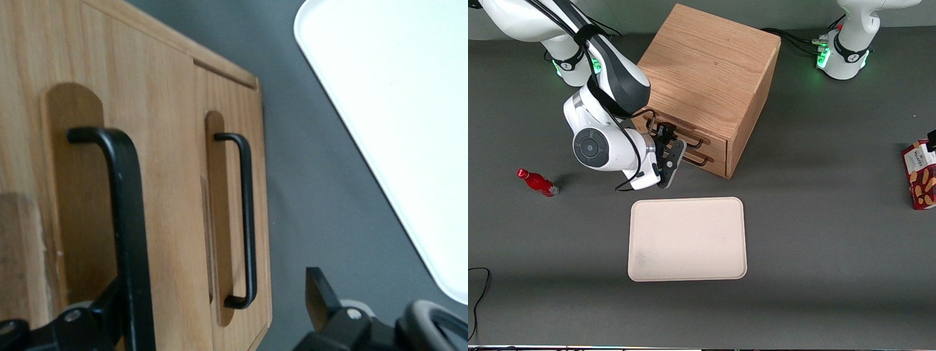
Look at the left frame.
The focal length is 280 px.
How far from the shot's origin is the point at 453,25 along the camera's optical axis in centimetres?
28.0

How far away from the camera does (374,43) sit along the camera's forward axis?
0.311 metres

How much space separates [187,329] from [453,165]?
303 mm

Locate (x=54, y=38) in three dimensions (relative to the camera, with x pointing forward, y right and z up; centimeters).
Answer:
(13.4, -8.8, 6.6)

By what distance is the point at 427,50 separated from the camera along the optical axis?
0.291m

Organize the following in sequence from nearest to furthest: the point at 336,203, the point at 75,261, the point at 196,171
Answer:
the point at 75,261
the point at 196,171
the point at 336,203

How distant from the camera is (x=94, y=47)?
15.2 cm

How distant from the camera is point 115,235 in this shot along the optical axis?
0.120 metres

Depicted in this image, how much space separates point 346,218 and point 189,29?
0.347 metres

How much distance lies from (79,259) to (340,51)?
332mm

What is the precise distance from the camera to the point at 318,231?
1.196 ft

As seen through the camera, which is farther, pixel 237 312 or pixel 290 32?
pixel 290 32

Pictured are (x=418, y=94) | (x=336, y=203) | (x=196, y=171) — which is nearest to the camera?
(x=196, y=171)

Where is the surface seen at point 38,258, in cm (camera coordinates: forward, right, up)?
(12.5, -8.9, -3.7)

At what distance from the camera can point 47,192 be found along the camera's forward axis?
0.129 m

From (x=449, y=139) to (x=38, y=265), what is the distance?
359 millimetres

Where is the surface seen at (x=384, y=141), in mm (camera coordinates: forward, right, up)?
(316, 167, 39)

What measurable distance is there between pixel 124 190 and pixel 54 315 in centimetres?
6.9

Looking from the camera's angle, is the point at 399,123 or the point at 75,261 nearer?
the point at 75,261

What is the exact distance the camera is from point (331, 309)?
0.104m

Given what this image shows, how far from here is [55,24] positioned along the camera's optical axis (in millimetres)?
134

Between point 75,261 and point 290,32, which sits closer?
point 75,261
